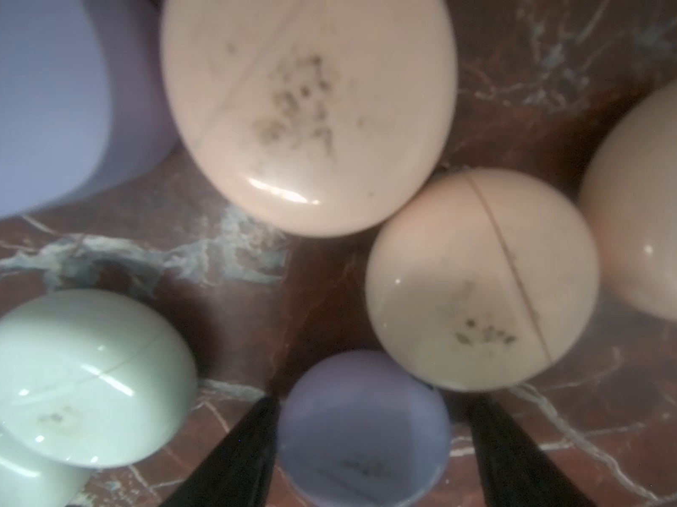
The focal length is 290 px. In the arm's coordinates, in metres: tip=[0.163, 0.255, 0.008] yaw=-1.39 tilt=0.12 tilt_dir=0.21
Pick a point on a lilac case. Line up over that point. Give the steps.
Lilac case: at (364, 435)
Spot straight below the gripper: (375, 411)
Gap right in the image ≈ -0.003 m
Gap up in the image ≈ 0.012 m (as if seen from straight overhead; perspective puts the point's pixel below the landing spot)
Image right, in the arm's axes = (cos(yaw), sin(yaw)) = (cos(-1.39), sin(-1.39)) = (0.180, -0.984)
Image up, in the arm's axes = (-sin(yaw), cos(yaw)) = (0.984, 0.180)
Move = gap right × image right + gap up × image up = -0.003 × (0.180, -0.984) + 0.012 × (0.984, 0.180) = (0.011, 0.005) m
Goal = tip + move = (0.163, 0.255) + (0.011, 0.005) = (0.174, 0.260) m
Length of the move = √(0.011² + 0.005²) = 0.012 m
Lined up before the move (within 0.02 m)? 0.012 < 0.02, so yes
